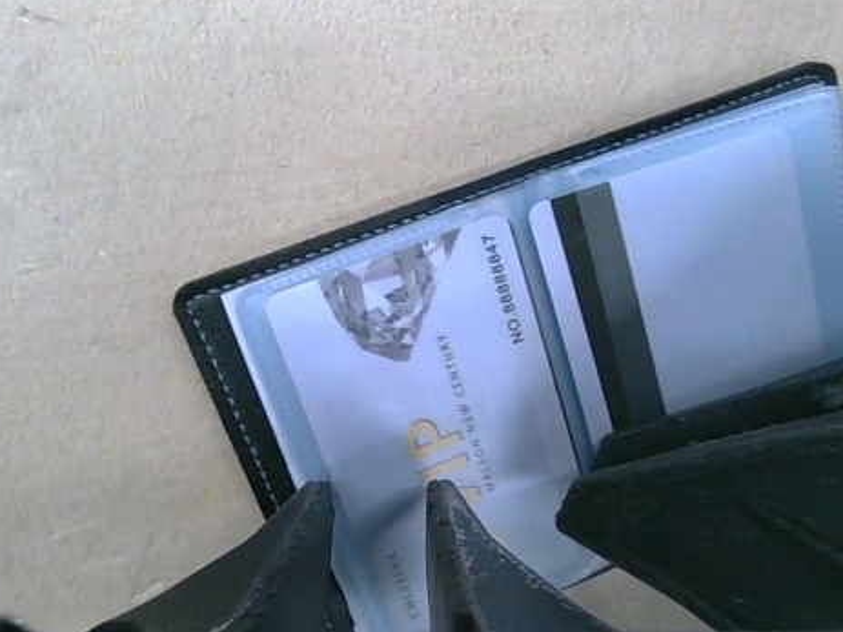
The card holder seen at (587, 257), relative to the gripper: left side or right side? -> right
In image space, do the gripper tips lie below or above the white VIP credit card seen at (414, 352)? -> below
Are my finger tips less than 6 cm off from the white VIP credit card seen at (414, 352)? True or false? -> true
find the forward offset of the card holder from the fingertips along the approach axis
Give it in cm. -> 3.9 cm
